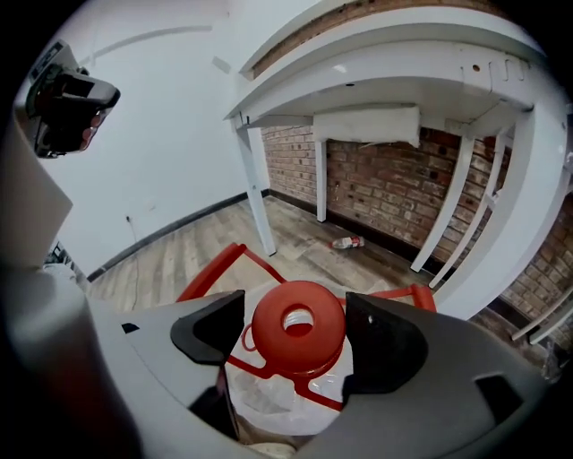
Would you say the spot at pixel (275, 104) sits under 0.094 m away from the camera?
No.
Give me the depth of the spot at pixel (273, 166).
1.339 m.
Q: distance between the spot at pixel (307, 249) and the spot at pixel (320, 254)?
0.086 m.
